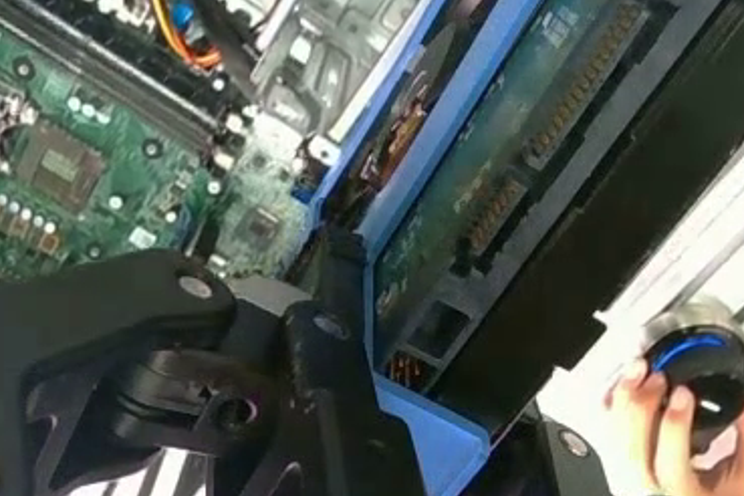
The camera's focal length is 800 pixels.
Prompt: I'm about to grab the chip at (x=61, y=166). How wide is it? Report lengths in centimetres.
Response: roughly 4.1 cm

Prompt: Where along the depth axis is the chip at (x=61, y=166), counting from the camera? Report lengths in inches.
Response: roughly 17.2 in

